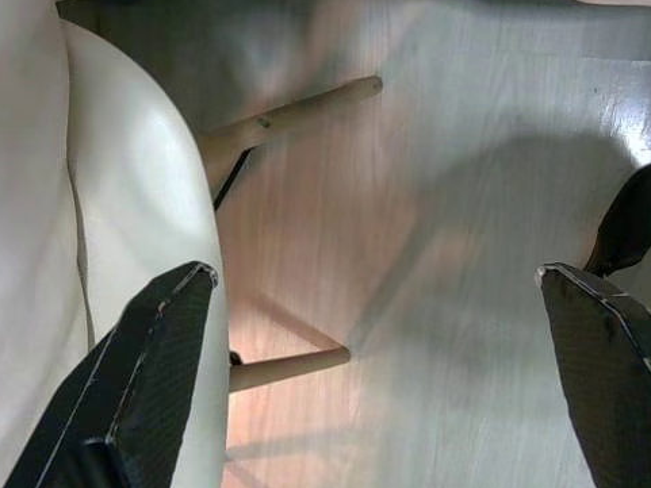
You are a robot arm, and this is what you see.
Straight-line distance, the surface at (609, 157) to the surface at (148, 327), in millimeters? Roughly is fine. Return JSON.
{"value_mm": 580}
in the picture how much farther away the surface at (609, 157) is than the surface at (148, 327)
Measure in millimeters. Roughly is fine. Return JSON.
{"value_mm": 472}
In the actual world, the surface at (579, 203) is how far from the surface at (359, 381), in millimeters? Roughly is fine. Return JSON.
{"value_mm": 344}
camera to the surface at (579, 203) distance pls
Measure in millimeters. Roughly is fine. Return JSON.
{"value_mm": 576}
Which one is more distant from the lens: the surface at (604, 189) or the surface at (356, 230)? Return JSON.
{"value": "surface at (356, 230)"}
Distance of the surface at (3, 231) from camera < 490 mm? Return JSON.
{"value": true}
